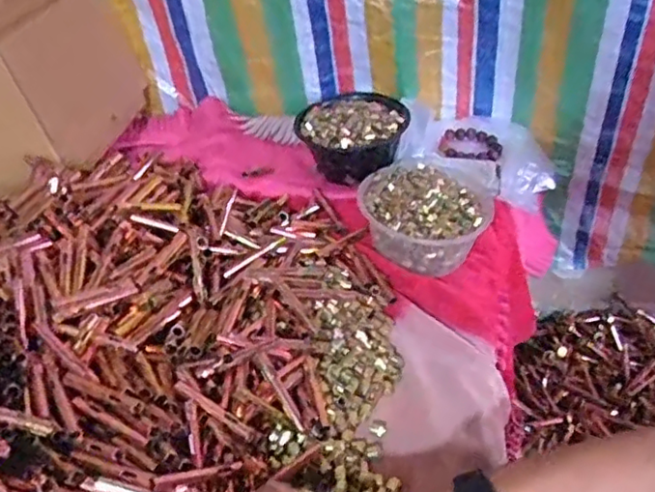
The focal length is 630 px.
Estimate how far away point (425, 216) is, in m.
0.745
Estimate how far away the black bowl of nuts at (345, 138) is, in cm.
92.3
